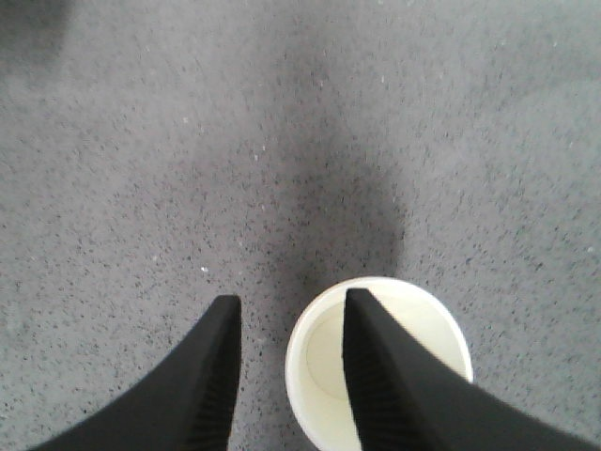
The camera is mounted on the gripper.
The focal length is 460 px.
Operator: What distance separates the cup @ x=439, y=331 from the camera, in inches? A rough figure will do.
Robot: Approximately 9 in.
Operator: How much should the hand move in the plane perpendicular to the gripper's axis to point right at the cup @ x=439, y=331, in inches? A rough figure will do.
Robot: Right: 3 in, down: 3 in.
